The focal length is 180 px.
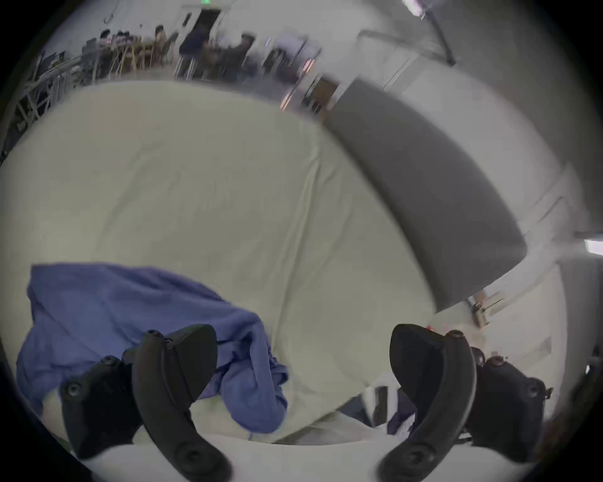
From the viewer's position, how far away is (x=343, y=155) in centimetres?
103.3

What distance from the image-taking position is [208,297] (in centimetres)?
23.7

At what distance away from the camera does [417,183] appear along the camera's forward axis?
69.2cm

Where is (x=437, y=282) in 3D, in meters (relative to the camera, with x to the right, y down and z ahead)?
(0.596, 0.178, 0.626)

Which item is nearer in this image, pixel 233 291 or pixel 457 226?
pixel 233 291

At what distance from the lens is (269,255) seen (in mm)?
352

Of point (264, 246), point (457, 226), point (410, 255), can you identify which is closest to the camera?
point (264, 246)

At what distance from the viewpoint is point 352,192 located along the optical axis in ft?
2.506

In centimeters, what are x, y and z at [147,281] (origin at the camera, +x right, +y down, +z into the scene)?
(-23.0, 5.9, 19.7)

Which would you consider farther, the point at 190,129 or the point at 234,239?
the point at 190,129

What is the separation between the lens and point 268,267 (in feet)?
1.102

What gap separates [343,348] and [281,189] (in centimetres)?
43.6

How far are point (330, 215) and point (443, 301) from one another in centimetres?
63.3

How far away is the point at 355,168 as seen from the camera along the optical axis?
972 millimetres

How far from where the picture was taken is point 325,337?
0.313 meters

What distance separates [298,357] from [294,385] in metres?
0.051

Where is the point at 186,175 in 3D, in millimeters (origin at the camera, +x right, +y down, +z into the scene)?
(-270, -156, 346)

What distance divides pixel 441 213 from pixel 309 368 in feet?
2.525

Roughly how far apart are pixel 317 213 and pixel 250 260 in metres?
0.281

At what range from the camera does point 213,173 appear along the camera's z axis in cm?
39.5

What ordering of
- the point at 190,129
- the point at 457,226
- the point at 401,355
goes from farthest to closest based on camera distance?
the point at 457,226 > the point at 190,129 > the point at 401,355

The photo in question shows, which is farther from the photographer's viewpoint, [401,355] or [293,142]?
[293,142]

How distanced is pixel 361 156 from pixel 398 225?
1.500 feet
